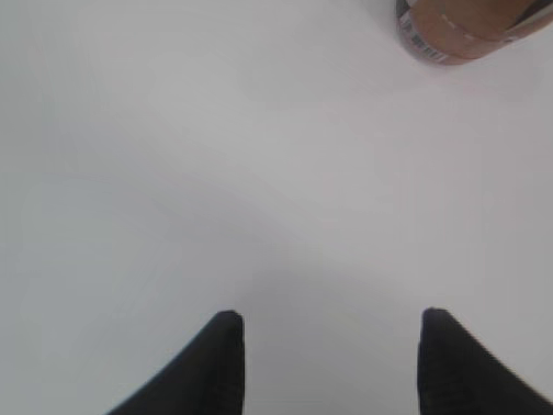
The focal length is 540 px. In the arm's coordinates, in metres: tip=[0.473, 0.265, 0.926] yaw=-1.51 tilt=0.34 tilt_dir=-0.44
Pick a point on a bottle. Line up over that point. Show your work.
Bottle: pixel (460, 10)
Where the gripper would land: (276, 249)
Offset right in the image ≈ 0.065 m
Offset up in the image ≈ 0.102 m
Image right, in the arm's axes = (cos(yaw), sin(yaw)) = (cos(-1.51), sin(-1.51)) = (0.061, -0.998)
Image up, in the arm's axes = (-sin(yaw), cos(yaw)) = (0.998, 0.061)
Move = offset right × image right + offset up × image up = 0.065 × (0.061, -0.998) + 0.102 × (0.998, 0.061) = (0.106, -0.059) m
Goal = tip + move = (0.473, 0.265) + (0.106, -0.059) = (0.579, 0.206) m
Length of the move = √(0.106² + (-0.059)²) = 0.121 m
Lined up before the move (within 0.02 m)? 0.121 ≥ 0.02, so no
